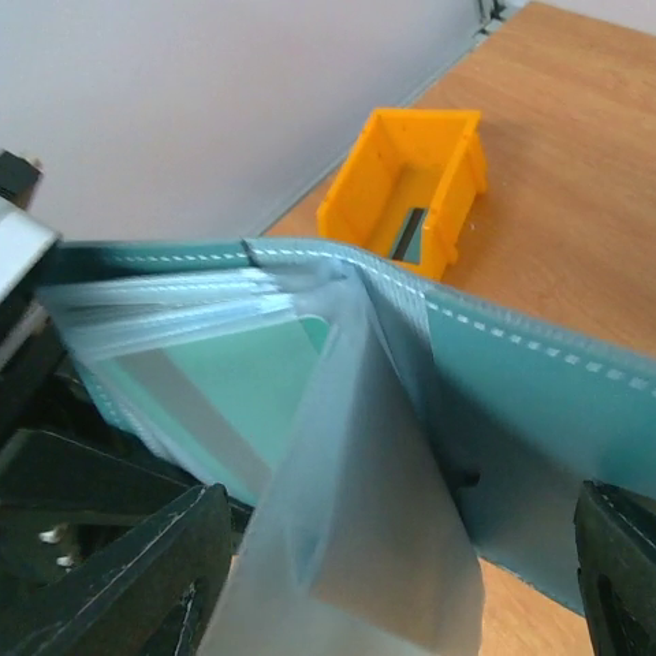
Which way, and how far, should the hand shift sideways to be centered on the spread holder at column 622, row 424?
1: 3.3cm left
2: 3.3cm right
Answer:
2
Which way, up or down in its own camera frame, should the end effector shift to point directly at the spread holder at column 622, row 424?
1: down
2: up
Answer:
2
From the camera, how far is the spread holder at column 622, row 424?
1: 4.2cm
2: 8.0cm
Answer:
2
